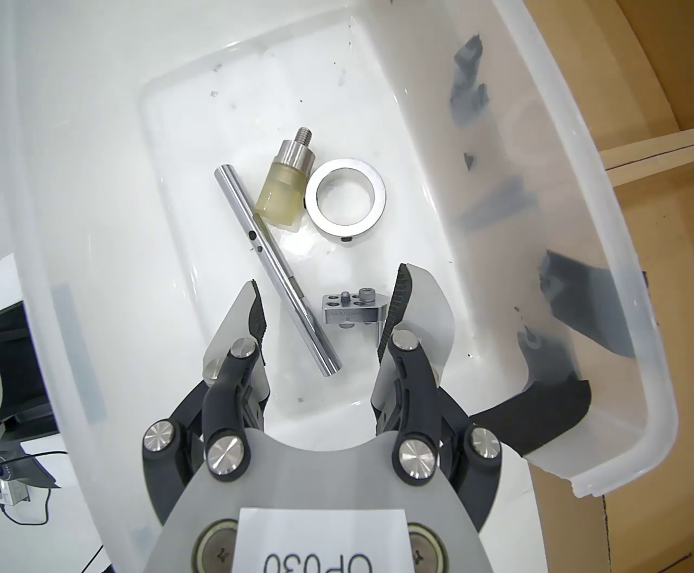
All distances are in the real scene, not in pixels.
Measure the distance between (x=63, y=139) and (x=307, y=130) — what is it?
0.633ft

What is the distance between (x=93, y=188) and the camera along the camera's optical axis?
7.57 inches

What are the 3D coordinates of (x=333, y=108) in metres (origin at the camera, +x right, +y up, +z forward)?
(0.003, 0.120, 0.180)

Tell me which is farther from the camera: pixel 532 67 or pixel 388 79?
pixel 388 79

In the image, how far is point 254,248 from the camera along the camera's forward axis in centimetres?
17.6

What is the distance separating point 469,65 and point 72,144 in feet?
0.90

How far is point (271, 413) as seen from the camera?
0.580 ft

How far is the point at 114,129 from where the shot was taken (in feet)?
0.63

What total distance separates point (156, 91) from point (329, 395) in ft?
0.83

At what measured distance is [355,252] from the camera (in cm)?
17.6

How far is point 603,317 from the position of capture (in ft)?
0.29

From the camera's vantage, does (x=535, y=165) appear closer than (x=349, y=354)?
Yes

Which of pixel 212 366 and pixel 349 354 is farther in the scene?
pixel 349 354

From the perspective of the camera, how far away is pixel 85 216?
0.19 m

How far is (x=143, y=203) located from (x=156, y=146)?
43mm

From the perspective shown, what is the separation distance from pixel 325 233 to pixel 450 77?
11.1cm

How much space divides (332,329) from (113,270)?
16.3 cm

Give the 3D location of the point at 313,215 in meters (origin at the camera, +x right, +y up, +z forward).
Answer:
(-0.011, 0.042, 0.169)

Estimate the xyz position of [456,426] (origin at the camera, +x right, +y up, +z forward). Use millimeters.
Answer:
(36, -41, 71)

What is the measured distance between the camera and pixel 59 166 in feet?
0.64

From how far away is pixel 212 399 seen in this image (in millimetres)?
73
